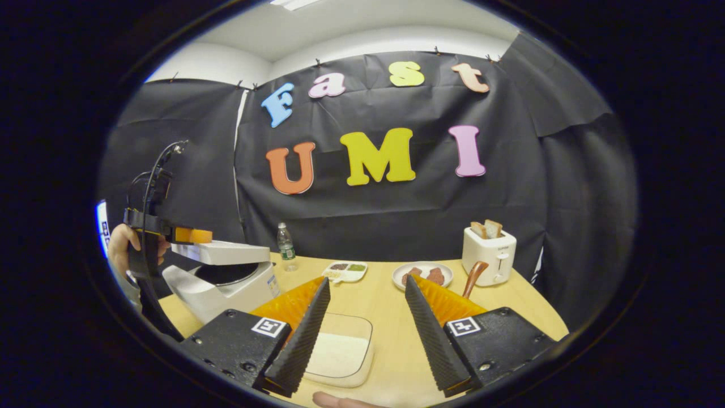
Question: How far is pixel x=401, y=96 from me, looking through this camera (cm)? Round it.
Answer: Looks like 82cm.

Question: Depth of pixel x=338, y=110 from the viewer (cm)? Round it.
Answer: 87cm, roughly.

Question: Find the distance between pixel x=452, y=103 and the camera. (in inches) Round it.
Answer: Estimated at 30in.

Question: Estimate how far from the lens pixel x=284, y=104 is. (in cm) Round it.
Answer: About 85cm from the camera.

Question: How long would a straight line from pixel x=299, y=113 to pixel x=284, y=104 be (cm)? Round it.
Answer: Just about 15cm.

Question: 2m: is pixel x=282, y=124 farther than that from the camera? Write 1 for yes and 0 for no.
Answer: 0

